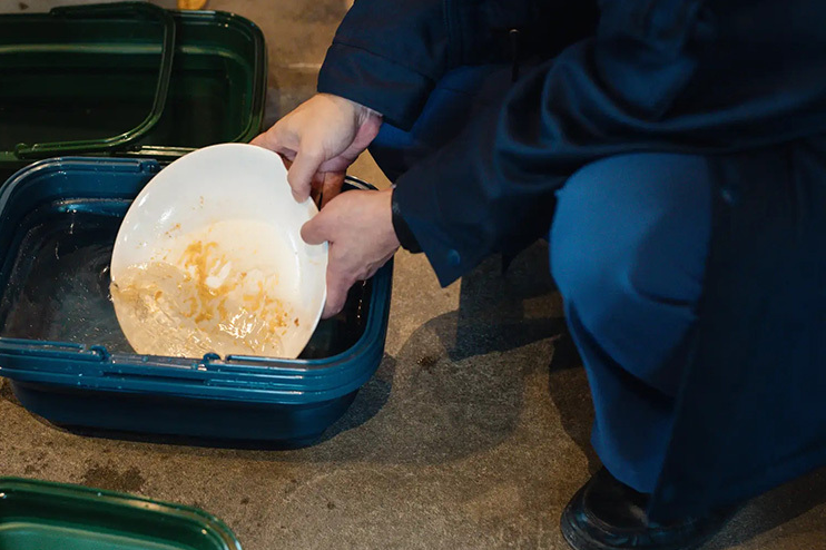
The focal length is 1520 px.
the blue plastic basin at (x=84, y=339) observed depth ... 1.53m
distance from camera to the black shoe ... 1.41m
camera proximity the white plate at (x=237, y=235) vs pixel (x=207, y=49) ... the white plate at (x=237, y=235)
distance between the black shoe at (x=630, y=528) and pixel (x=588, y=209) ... 0.33m
